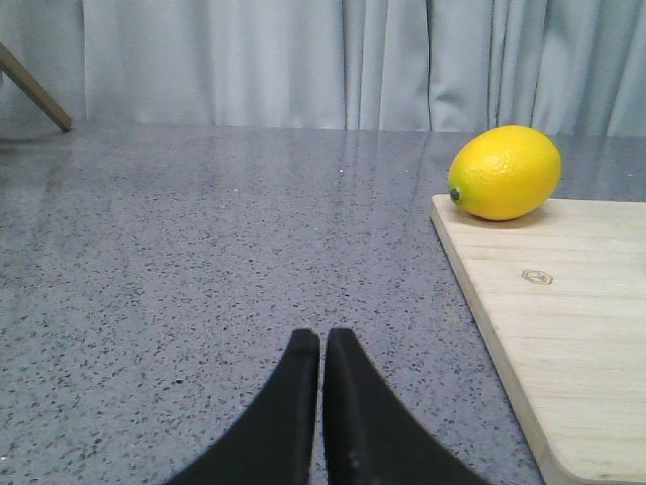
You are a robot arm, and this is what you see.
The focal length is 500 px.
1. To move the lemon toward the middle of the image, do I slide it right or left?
Left.
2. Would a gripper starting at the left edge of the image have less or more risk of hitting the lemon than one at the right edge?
Less.
